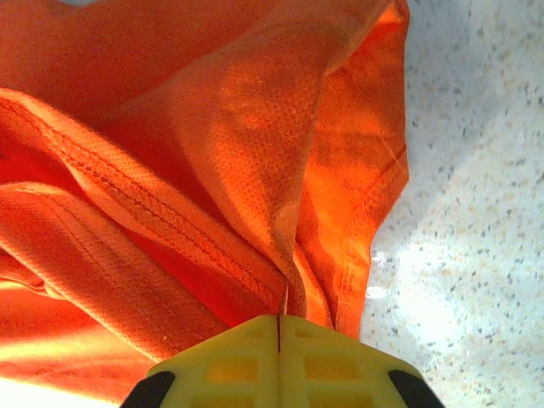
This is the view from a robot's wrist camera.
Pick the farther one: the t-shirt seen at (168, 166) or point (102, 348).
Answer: Point (102, 348), I'd say.
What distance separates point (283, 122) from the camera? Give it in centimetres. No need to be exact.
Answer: About 11 centimetres from the camera.
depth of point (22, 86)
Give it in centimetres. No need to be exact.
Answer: Maybe 18 centimetres.
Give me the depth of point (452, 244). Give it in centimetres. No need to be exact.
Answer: Depth: 17 centimetres.
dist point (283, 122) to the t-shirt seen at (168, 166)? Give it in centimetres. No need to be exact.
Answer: My estimate is 5 centimetres.
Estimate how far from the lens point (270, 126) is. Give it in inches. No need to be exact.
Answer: Around 4 inches.
